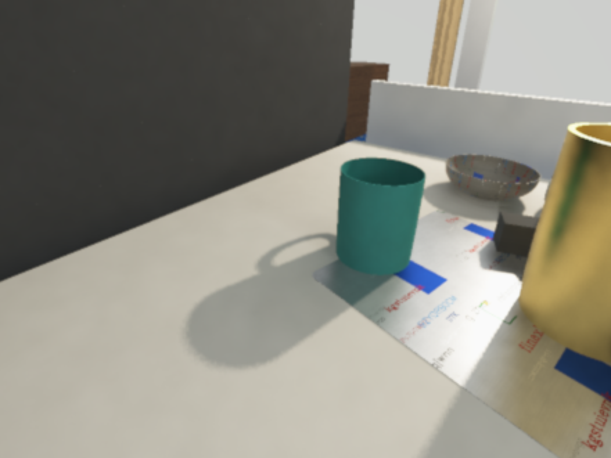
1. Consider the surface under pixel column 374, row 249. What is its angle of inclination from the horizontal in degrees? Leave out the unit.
89
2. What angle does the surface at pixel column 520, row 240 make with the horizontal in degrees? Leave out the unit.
90
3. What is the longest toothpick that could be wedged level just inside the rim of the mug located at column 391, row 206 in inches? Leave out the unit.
3
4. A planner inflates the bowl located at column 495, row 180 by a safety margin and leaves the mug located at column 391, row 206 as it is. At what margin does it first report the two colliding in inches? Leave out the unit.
7
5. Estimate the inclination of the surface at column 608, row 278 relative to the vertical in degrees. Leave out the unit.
1
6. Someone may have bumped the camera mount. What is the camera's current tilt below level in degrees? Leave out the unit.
29
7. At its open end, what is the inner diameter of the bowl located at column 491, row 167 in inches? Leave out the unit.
6
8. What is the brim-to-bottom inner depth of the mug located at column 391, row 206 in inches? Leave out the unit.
4
